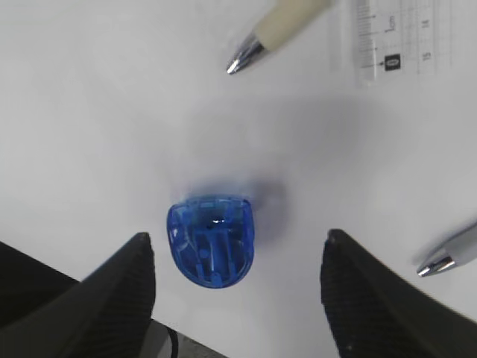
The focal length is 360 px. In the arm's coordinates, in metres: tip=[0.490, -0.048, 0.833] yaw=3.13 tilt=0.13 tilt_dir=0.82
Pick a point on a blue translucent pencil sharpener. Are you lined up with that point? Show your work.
Blue translucent pencil sharpener: pixel (211, 234)
Going straight down, the gripper lands at: (243, 169)
Offset right in the image ≈ -0.013 m
Offset up in the image ≈ -0.023 m
Image right, in the arm's axes = (cos(yaw), sin(yaw)) = (cos(3.13), sin(3.13)) = (-1.000, 0.012)
Image up, in the arm's axes = (-sin(yaw), cos(yaw)) = (-0.012, -1.000)
Move = offset right * image right + offset up * image up = -0.013 * (-1.000, 0.012) + (-0.023) * (-0.012, -1.000) = (0.013, 0.023) m
New position = tip + move = (0.490, -0.048) + (0.013, 0.023) = (0.503, -0.025) m
Length of the move = sqrt(0.013^2 + 0.023^2) = 0.026 m
Lined up (within 0.02 m)? 0.026 >= 0.02, so no
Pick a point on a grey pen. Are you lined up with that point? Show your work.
Grey pen: pixel (457, 251)
Going straight down, the gripper lands at: (243, 169)
Offset right in the image ≈ 0.095 m
Offset up in the image ≈ -0.031 m
Image right, in the arm's axes = (cos(yaw), sin(yaw)) = (cos(3.13), sin(3.13)) = (-1.000, 0.012)
Image up, in the arm's axes = (-sin(yaw), cos(yaw)) = (-0.012, -1.000)
Move = offset right * image right + offset up * image up = 0.095 * (-1.000, 0.012) + (-0.031) * (-0.012, -1.000) = (-0.095, 0.032) m
New position = tip + move = (0.490, -0.048) + (-0.095, 0.032) = (0.395, -0.016) m
Length of the move = sqrt((-0.095)^2 + 0.032^2) = 0.100 m
Lined up (within 0.02 m)? 0.100 >= 0.02, so no
